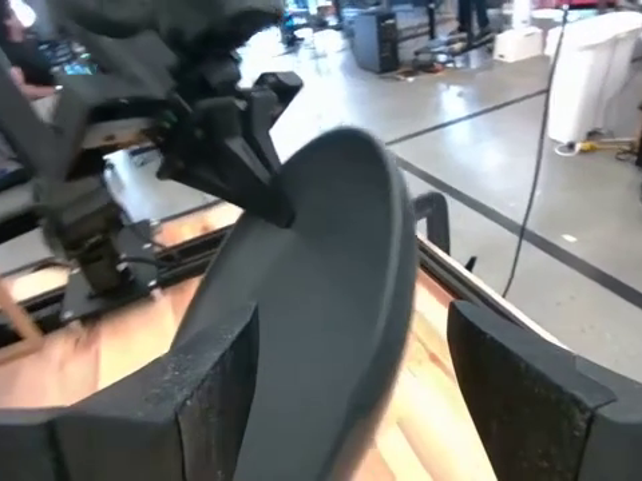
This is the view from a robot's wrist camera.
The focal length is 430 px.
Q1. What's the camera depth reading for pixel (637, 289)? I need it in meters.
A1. 1.6

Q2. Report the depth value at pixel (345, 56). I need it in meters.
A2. 5.3

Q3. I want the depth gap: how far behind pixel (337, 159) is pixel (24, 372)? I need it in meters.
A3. 0.3

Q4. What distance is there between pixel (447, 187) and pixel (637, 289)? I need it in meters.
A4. 1.1

